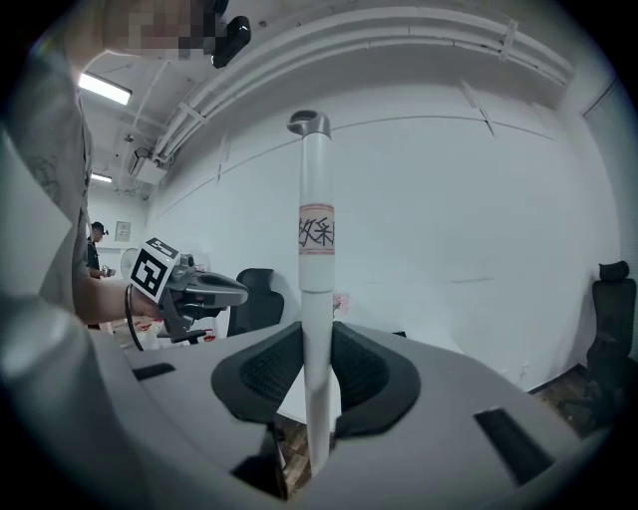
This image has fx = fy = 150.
Is point (365, 125) nearer to the point the photo was taken from than the spot at (317, 249)? no
From the viewpoint of this shot, is point (376, 208) under 40 centimetres away? no
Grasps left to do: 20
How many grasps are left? There are 20 grasps left to do.
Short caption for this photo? Gripper holding a slim white stick
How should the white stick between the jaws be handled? Grip it gently around its smooth shaft and keep it steady so it doesn't slip or tilt.
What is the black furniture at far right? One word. Chair
